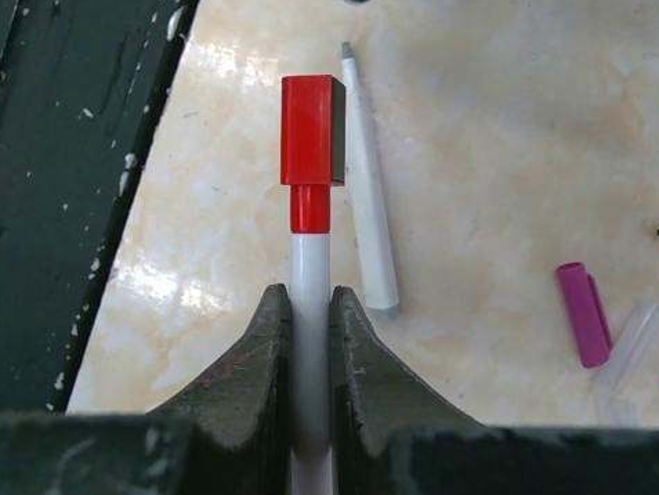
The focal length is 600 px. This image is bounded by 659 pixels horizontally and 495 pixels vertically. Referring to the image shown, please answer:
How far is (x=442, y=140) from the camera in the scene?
24.1 cm

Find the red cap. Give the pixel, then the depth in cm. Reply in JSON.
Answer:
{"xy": [314, 132], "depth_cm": 12.5}

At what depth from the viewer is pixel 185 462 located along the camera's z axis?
3.4 cm

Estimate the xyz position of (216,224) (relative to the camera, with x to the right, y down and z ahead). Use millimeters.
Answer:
(-47, -10, 248)

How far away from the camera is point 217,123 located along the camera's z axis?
24.3 cm

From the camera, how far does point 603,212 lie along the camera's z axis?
24.2 cm

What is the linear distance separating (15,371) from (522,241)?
221 mm

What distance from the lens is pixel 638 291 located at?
9.69 inches

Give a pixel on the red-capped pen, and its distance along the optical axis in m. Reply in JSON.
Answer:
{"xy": [308, 256], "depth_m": 0.128}

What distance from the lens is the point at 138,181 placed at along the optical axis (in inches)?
9.74

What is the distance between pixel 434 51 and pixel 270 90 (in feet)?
0.223

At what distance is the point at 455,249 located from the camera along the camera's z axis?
0.808 feet

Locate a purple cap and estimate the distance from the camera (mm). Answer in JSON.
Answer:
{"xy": [583, 313], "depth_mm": 238}

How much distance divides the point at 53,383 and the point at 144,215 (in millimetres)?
83

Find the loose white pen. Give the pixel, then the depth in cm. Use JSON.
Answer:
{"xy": [370, 210], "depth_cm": 23.9}

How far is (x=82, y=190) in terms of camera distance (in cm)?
24.7

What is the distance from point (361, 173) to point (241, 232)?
56 mm

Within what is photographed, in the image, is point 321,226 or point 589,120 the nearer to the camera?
point 321,226

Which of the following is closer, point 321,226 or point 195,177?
point 321,226

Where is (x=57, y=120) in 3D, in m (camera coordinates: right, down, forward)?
(-0.112, -0.052, 0.243)
